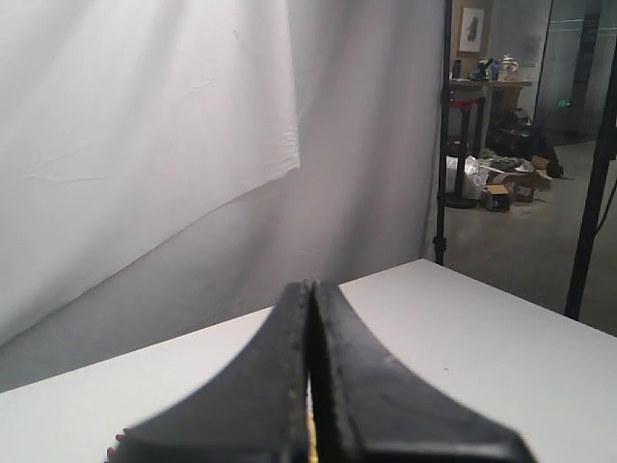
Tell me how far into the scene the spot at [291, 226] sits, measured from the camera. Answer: About 102.9 cm.
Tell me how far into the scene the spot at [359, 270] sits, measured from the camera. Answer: About 118.7 cm.
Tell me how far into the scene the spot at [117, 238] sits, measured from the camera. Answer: About 81.9 cm.
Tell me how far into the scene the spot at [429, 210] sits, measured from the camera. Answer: About 128.5 cm.
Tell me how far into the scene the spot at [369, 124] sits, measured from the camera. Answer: About 110.0 cm.
